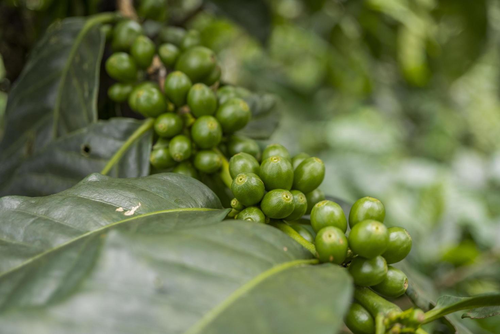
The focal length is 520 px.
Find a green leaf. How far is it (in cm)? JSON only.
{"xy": [261, 117], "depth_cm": 21.1}
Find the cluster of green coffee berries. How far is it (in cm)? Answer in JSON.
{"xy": [179, 97], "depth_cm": 18.3}
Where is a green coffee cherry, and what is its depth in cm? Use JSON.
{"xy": [196, 62], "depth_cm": 18.7}
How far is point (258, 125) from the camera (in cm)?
20.8
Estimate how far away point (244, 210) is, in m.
0.15
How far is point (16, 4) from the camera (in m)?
0.24
